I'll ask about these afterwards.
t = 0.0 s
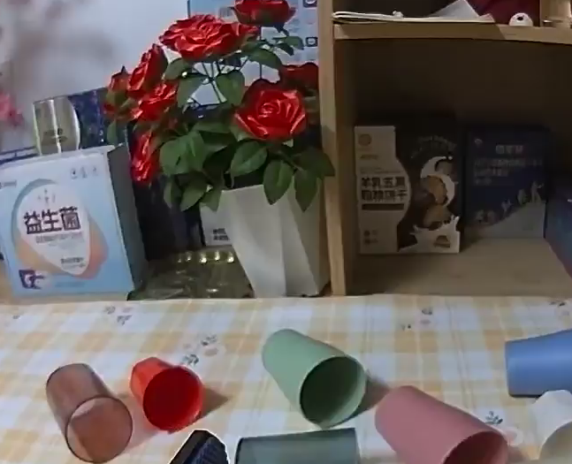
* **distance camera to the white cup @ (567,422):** 35.9 cm.
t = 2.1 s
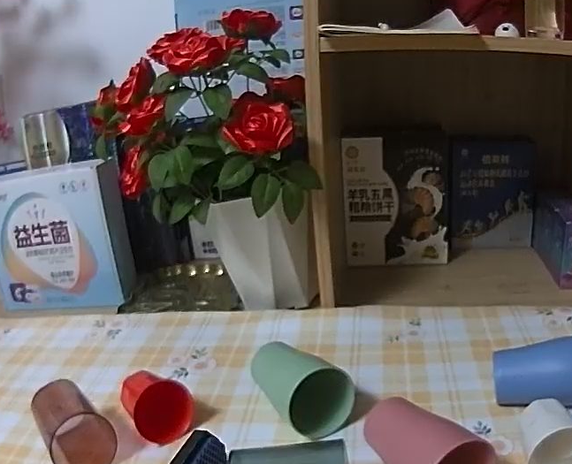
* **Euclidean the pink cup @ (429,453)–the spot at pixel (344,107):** 72.9 cm.
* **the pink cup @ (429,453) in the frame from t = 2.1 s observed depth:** 35.9 cm.
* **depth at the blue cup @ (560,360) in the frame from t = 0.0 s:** 45.3 cm.
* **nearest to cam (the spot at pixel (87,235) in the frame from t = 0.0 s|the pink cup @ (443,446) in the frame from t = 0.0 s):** The pink cup @ (443,446) in the frame from t = 0.0 s.
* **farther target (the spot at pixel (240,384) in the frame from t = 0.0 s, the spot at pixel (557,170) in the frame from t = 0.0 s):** The spot at pixel (557,170) in the frame from t = 0.0 s.
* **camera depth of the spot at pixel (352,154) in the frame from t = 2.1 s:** 87.4 cm.
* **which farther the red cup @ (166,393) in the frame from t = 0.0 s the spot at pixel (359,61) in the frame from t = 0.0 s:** The spot at pixel (359,61) in the frame from t = 0.0 s.
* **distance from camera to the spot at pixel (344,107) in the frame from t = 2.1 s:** 97.7 cm.
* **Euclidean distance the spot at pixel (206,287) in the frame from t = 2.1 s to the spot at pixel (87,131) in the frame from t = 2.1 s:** 35.4 cm.
